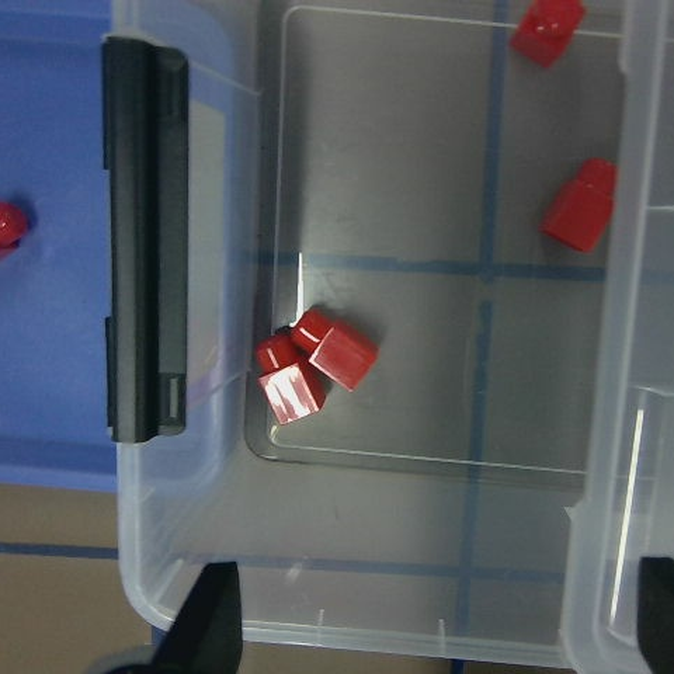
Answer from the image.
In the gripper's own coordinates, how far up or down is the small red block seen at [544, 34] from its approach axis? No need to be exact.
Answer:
8 in up
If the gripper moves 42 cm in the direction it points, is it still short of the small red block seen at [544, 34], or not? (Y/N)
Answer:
N
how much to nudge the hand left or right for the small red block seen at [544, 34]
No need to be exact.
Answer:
3 in to the right
